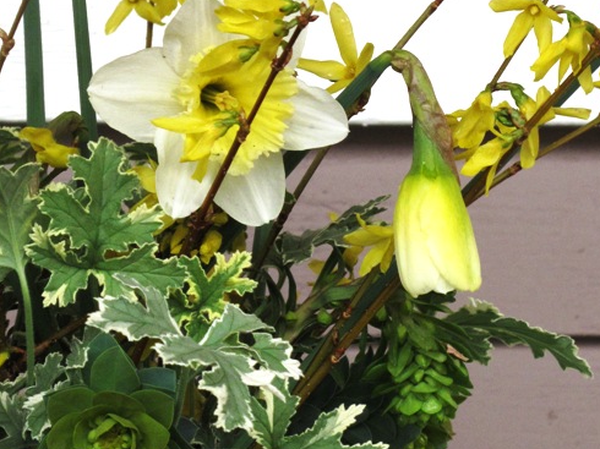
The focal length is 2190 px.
From the lens, the pale yellow daffodil bud at [431, 201] is about 0.750 m away.
Along the camera's viewing axis, the white daffodil at [213, 114] is 0.790 m out.
The depth of the green succulent rosette at [114, 436] is 0.768 m.
